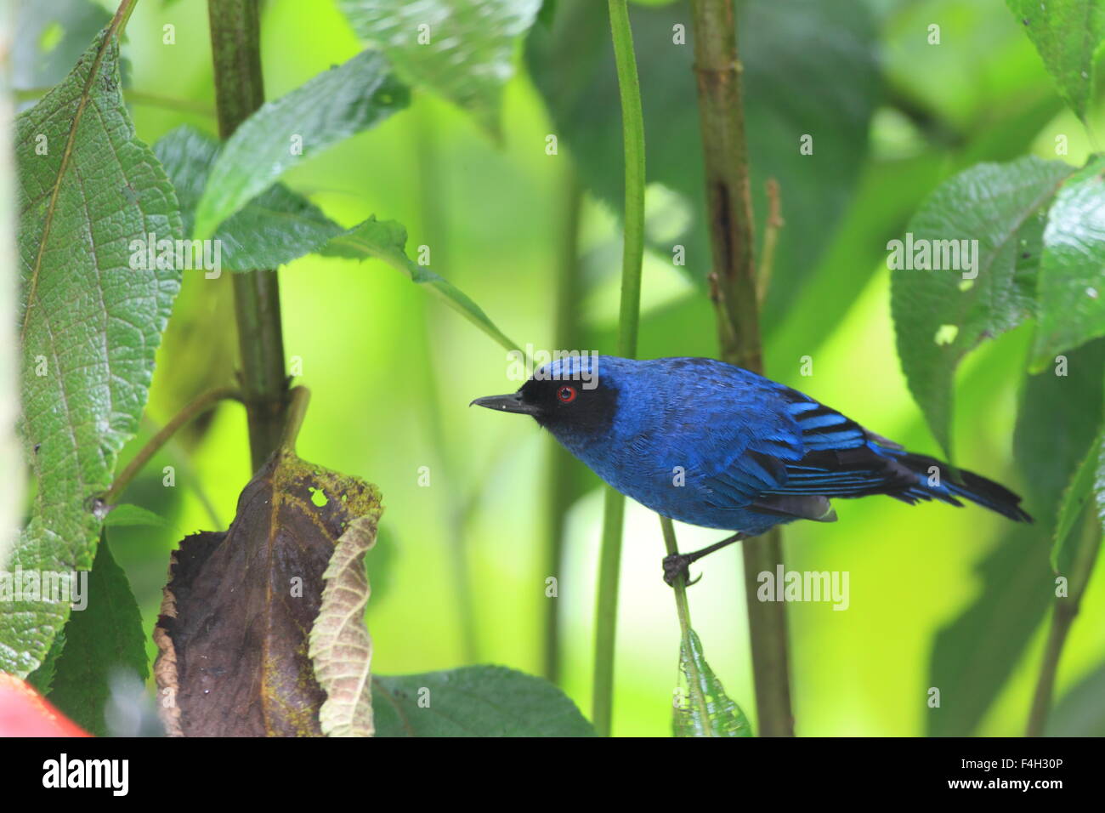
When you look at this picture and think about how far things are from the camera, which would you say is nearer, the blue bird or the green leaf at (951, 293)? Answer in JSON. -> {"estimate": "green leaf"}
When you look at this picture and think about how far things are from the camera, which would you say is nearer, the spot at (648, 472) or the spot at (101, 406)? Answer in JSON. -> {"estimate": "spot at (101, 406)"}
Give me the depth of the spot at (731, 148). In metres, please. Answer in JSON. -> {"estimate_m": 0.352}
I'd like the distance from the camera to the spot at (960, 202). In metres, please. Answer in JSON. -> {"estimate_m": 0.340}
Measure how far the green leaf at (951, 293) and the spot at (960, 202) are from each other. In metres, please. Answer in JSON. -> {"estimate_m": 0.021}
